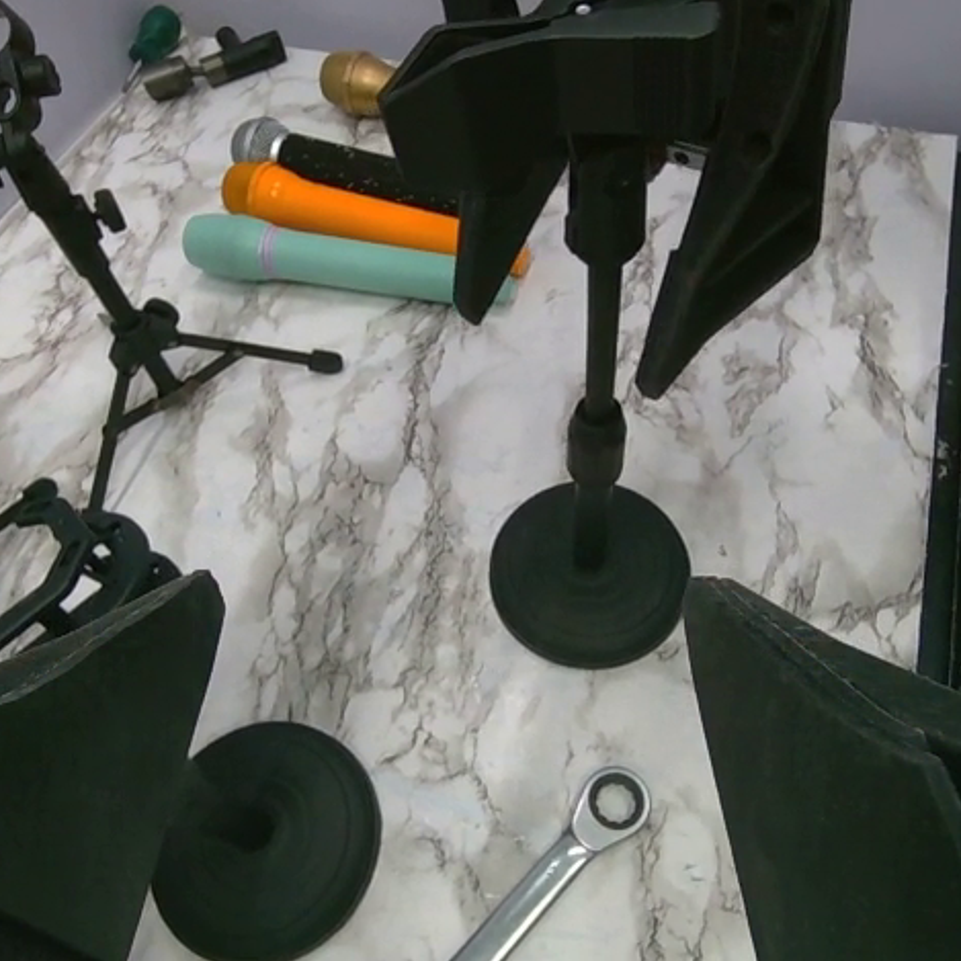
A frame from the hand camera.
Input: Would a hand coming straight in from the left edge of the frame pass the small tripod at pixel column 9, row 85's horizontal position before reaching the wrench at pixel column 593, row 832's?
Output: yes
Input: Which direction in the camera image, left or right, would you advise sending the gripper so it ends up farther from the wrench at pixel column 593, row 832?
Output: left
